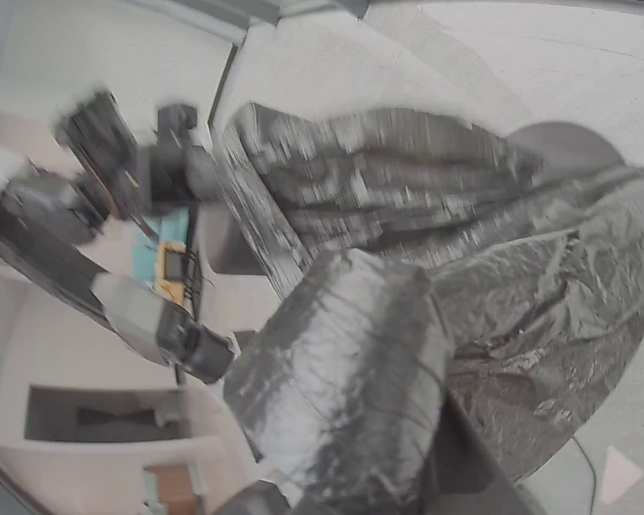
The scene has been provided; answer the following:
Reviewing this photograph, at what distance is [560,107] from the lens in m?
0.426

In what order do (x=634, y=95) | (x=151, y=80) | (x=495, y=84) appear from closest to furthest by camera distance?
(x=634, y=95), (x=495, y=84), (x=151, y=80)

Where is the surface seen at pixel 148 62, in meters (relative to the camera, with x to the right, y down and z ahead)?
(-1.831, -1.792, 2.662)

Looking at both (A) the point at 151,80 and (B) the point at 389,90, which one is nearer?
(B) the point at 389,90

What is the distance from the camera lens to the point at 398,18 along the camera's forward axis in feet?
2.690

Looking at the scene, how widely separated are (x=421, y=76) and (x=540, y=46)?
354mm

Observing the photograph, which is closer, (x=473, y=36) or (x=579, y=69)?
(x=579, y=69)

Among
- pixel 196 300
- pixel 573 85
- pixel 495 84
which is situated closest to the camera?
pixel 573 85

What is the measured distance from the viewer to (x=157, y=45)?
2.599 m

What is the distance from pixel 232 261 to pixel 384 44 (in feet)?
2.784

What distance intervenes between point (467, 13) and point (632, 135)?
53.3 cm

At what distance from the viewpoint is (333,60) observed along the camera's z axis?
117.4cm

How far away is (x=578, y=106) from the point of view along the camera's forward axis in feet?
1.289

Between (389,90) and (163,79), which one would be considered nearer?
(389,90)

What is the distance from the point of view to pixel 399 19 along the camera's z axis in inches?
32.10

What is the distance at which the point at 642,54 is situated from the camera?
0.269 m

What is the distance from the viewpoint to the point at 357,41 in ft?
3.356

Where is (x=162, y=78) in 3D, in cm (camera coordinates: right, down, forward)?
(-171.3, -170.1, 282.2)

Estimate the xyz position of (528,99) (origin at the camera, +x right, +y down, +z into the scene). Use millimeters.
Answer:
(404, -313, 483)

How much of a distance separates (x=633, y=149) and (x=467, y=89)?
1.336ft

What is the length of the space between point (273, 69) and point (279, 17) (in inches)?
20.17

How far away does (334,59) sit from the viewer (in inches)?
45.89

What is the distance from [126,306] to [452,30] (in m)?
0.927
